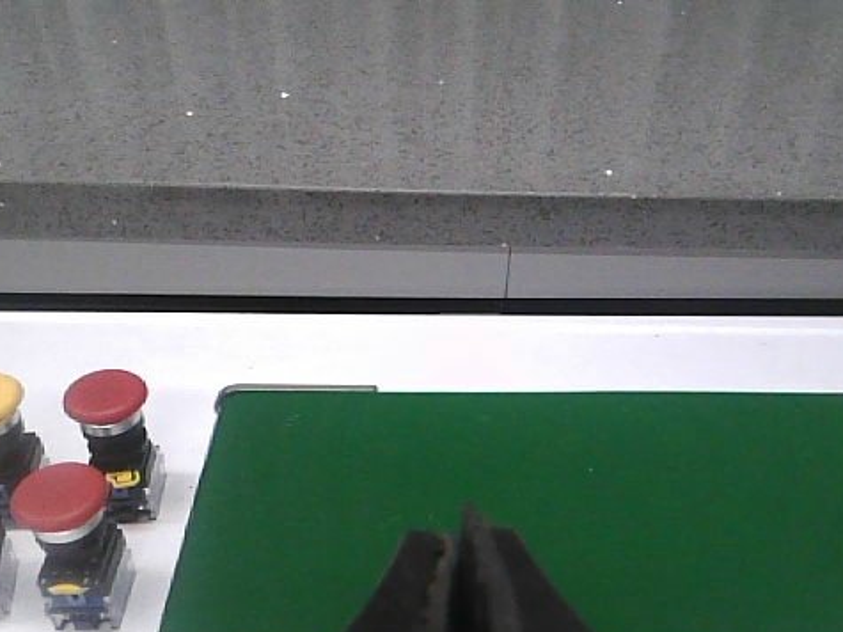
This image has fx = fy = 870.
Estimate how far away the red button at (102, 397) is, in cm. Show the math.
Actual size ≈ 3.7 cm
Edges: (64, 397), (146, 397)
Size in pixels = 146 - 64 = 82 px
Distance from the camera = focal length * actual size / size in pixels = 870 * 3.7 / 82 = 39.3 cm
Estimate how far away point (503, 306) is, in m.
0.619
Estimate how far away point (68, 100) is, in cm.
63.5
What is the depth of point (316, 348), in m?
0.575
